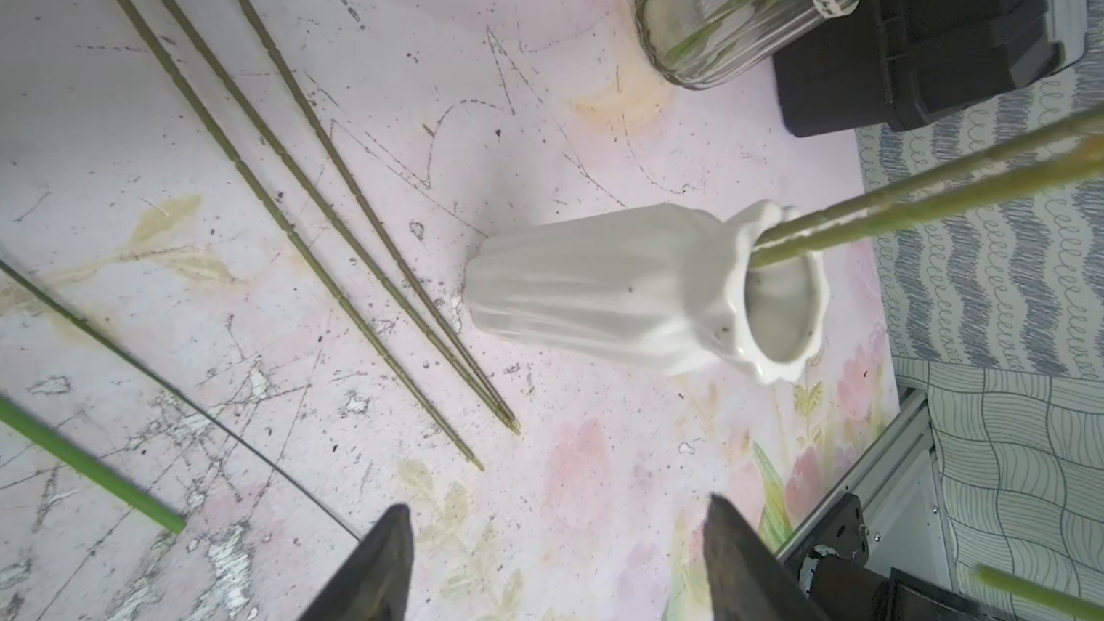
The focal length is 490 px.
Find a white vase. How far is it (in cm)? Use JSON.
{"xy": [635, 287], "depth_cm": 16.2}
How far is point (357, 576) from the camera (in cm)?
7.5
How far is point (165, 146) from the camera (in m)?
0.207
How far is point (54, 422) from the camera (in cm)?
18.5
